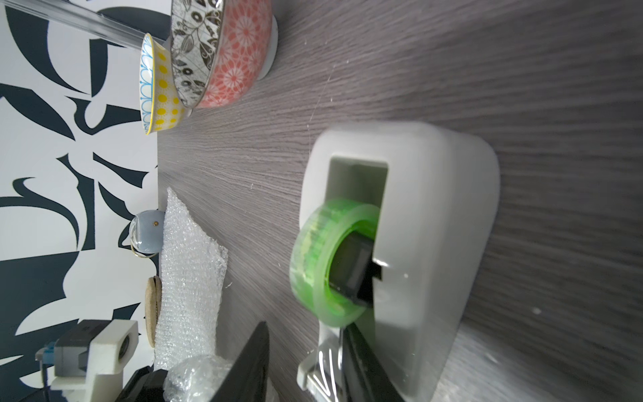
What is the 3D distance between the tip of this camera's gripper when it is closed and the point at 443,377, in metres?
0.062

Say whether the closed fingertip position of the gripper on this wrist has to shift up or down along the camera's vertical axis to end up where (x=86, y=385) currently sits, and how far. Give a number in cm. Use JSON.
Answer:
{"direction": "down", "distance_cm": 8.5}

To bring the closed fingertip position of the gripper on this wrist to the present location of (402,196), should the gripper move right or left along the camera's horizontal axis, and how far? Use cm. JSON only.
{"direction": "right", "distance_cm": 2.4}

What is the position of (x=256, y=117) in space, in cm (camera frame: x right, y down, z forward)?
(-5.2, -7.4, 21.0)

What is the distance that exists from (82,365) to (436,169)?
0.277 metres

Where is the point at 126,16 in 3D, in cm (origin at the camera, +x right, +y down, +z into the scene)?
(-38.3, -35.6, 46.3)

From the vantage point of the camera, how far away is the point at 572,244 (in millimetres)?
71

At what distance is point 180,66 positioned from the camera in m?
0.201

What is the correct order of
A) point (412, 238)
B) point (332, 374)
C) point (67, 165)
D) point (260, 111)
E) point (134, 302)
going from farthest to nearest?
point (134, 302), point (67, 165), point (260, 111), point (332, 374), point (412, 238)

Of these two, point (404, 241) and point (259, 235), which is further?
point (259, 235)

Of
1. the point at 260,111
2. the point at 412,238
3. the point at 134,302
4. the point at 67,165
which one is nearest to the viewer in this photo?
the point at 412,238

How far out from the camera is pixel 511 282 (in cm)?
8.2

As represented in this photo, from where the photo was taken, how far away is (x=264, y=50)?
0.528 feet

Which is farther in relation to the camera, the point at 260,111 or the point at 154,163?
the point at 154,163

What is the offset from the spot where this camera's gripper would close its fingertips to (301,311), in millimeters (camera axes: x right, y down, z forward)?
(-9, 28, 78)

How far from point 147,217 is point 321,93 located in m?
0.486

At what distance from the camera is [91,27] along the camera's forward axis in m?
0.472

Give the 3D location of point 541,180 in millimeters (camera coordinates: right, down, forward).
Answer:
(77, -7, 75)

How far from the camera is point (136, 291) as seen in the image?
623 millimetres

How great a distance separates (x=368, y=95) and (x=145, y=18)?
0.575 m

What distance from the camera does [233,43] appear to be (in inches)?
5.45

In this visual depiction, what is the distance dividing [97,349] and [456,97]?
0.288 meters

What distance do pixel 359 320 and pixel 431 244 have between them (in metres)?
0.045

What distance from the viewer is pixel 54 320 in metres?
0.525

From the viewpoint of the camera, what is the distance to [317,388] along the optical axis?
0.099 meters

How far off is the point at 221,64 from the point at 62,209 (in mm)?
630

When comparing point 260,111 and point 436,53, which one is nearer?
point 436,53
